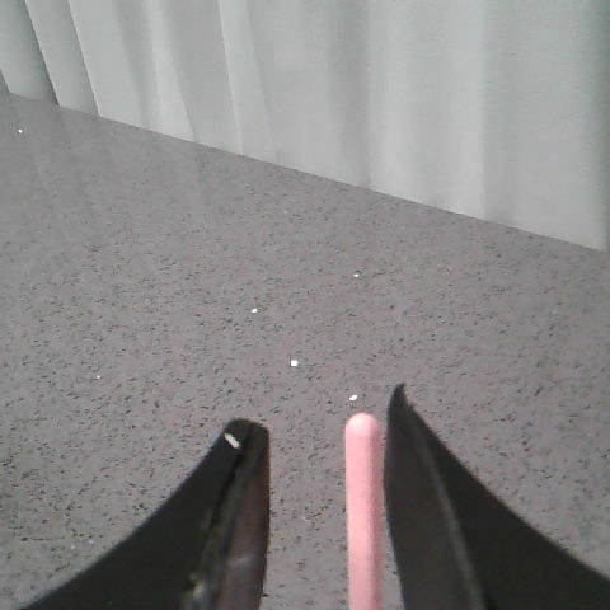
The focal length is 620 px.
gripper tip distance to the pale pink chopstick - 2.7 cm
